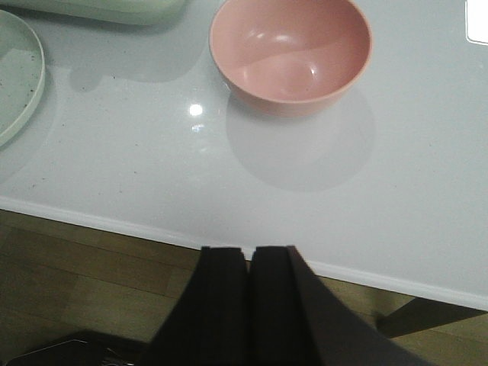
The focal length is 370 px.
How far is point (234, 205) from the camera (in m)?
0.318
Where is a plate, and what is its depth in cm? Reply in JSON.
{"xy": [23, 68], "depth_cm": 36.8}
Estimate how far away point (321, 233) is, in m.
0.307
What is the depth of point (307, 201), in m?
0.318
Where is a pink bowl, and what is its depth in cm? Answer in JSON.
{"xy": [288, 56], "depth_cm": 36.8}
